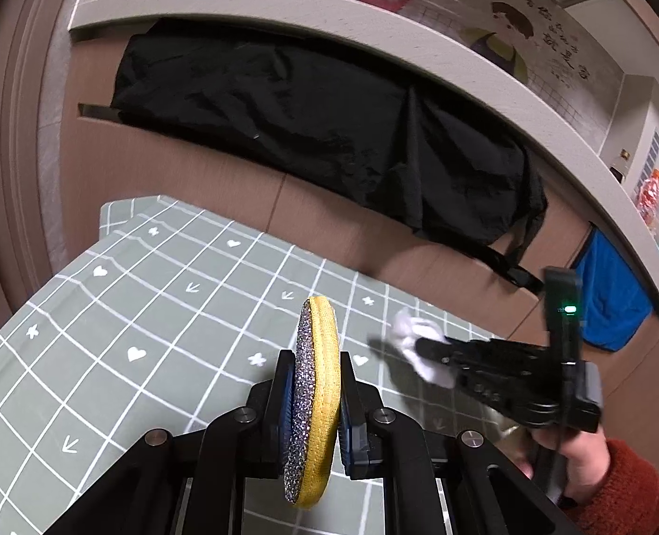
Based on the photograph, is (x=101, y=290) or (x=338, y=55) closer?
(x=101, y=290)

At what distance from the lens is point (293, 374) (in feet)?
0.344

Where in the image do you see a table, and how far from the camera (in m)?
[75,341], 0.164 m

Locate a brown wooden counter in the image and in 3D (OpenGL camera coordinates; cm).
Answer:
[198,176], at (-18.5, 13.3, -37.4)

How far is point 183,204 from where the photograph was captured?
38.4 cm

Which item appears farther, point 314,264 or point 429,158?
point 314,264

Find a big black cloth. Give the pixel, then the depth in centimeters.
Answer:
(311, 120), 30.4 centimeters

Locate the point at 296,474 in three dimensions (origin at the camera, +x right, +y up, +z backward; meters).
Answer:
(-0.010, -0.071, -0.081)

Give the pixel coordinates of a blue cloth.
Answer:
(614,304)

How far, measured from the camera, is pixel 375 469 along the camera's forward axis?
66 mm

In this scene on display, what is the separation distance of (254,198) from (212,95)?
156mm

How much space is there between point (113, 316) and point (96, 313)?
0.019 m

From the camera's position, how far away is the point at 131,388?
164 mm

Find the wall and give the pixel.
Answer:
(561, 44)

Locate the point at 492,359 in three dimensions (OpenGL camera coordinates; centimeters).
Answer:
(13.8, -7.5, -20.8)

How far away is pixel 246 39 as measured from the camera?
26.6cm

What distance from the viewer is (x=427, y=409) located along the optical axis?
25.7cm

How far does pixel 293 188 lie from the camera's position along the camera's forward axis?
0.370 meters

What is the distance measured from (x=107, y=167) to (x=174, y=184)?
0.527ft

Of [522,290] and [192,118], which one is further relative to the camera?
[522,290]

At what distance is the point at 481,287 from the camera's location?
0.394 metres

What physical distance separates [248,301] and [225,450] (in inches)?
9.25
